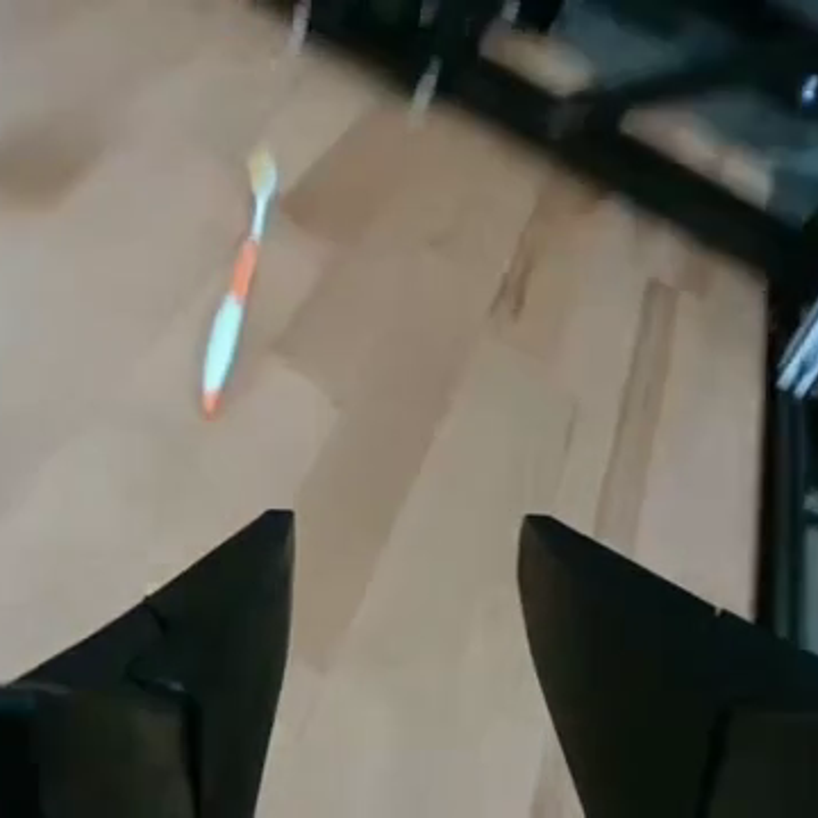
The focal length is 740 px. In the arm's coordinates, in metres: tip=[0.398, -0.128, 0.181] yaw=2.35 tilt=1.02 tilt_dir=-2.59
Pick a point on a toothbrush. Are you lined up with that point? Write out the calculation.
Toothbrush: at (226, 330)
Spot straight below the gripper: (178, 779)
Gap right in the image ≈ -0.003 m
Gap up in the image ≈ 0.209 m
Image right, in the arm's axes = (cos(yaw), sin(yaw)) = (cos(2.35), sin(2.35)) = (-0.703, 0.711)
Image up, in the arm's axes = (-sin(yaw), cos(yaw)) = (-0.711, -0.703)
Move = gap right * image right + gap up * image up = -0.003 * (-0.703, 0.711) + 0.209 * (-0.711, -0.703) = (-0.146, -0.149) m
Goal = tip + move = (0.398, -0.128) + (-0.146, -0.149) = (0.252, -0.277) m
Length of the move = sqrt((-0.146)^2 + (-0.149)^2) = 0.209 m
Lined up (within 0.02 m)? 0.209 >= 0.02, so no
